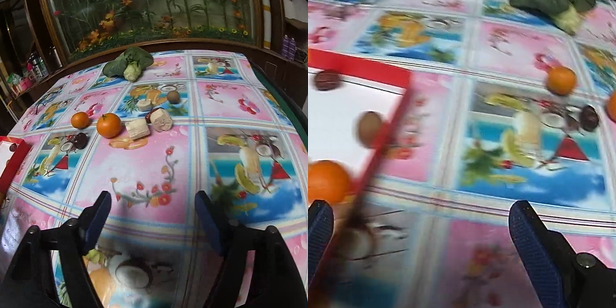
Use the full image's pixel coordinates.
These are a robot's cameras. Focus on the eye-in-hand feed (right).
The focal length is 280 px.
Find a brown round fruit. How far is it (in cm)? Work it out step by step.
Pixel: (370, 129)
Endpoints: (361, 144), (374, 111)
Size in pixels = sqrt((374 - 361)^2 + (144 - 111)^2) = 35 px
Actual size: about 2.6 cm
Distance = focal length * actual size / size in pixels = 280 * 2.6 / 35 = 20.8 cm
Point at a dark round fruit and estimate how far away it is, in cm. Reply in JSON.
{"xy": [326, 80], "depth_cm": 24.2}
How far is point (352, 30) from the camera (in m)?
0.349
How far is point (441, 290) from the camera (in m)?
0.141
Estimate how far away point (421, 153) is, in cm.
21.1
